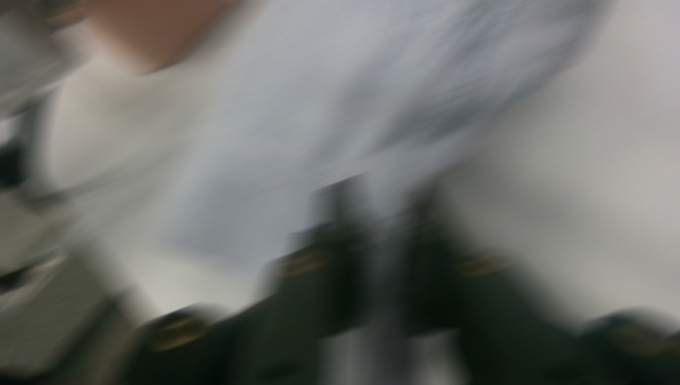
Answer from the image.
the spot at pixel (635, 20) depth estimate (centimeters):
19
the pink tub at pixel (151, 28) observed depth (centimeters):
27
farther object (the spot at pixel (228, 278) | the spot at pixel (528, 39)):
spot at pixel (228, 278)
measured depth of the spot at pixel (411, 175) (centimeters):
9
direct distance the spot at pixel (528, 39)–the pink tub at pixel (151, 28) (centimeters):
28
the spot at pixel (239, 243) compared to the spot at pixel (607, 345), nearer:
spot at pixel (607, 345)
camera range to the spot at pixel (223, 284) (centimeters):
20
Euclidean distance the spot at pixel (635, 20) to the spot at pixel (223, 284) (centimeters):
28
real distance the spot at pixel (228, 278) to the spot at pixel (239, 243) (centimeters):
7
